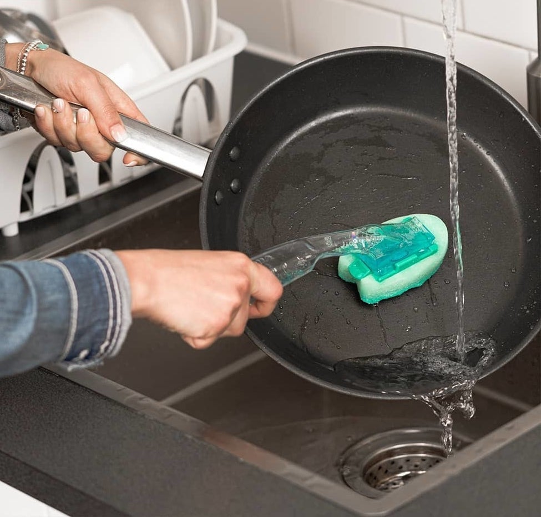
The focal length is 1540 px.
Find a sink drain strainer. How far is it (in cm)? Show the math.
Pixel: (391, 460)
Edges: (342, 476), (463, 440)
Span in pixels = √((463 - 342)² + (476 - 440)²) = 126 px
Real span ≈ 11.9 cm
Depth = focal length · real span / span in pixels = 1540 · 11.9 / 126 = 145.4 cm
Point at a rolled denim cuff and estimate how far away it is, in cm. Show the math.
Pixel: (95, 307)
Edges: (92, 366), (97, 250)
Span in pixels = √((97 - 92)² + (366 - 250)²) = 116 px
Real span ≈ 8.1 cm
Depth = focal length · real span / span in pixels = 1540 · 8.1 / 116 = 107.5 cm
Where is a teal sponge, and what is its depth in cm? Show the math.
Pixel: (403, 269)
Edges: (357, 287), (448, 236)
Span in pixels = √((448 - 357)² + (287 - 236)²) = 104 px
Real span ≈ 8.8 cm
Depth = focal length · real span / span in pixels = 1540 · 8.8 / 104 = 130.3 cm
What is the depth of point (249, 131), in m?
1.358
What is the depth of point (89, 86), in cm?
134.1
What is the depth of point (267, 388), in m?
1.544
